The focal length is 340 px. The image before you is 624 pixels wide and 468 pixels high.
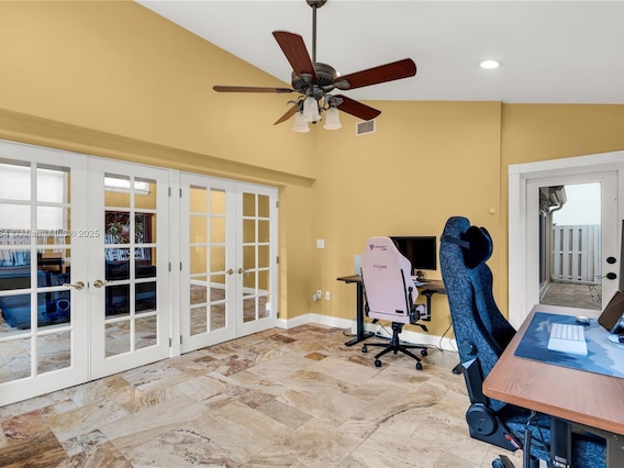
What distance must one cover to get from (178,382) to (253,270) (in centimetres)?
180

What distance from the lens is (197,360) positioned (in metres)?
3.63

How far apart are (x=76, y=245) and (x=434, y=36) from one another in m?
3.48

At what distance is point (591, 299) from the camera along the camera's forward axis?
3.50 m

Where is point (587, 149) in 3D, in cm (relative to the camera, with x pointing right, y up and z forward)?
(270, 82, 340)

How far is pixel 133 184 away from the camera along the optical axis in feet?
11.2

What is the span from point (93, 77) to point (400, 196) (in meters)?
3.48

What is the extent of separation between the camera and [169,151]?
11.6 ft

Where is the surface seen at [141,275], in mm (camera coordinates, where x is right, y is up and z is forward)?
(-1740, -419, 3494)

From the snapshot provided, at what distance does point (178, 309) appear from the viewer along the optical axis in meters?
3.77

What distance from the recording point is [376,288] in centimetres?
365

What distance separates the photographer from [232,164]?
13.6 ft

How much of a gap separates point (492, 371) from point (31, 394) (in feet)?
11.2

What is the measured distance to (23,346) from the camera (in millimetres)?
2794

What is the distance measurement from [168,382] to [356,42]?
3511 mm

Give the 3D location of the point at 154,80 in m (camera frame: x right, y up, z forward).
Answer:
(-1.52, 1.48, 3.31)

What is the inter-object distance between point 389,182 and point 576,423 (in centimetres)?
375

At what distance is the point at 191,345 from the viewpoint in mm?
3897

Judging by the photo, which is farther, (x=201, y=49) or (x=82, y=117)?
(x=201, y=49)

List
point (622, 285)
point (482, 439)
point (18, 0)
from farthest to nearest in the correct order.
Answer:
point (18, 0)
point (622, 285)
point (482, 439)

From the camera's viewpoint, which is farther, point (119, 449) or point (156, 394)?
point (156, 394)

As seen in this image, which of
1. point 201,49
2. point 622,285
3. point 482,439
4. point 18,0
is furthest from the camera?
point 201,49

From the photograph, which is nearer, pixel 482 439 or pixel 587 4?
pixel 482 439
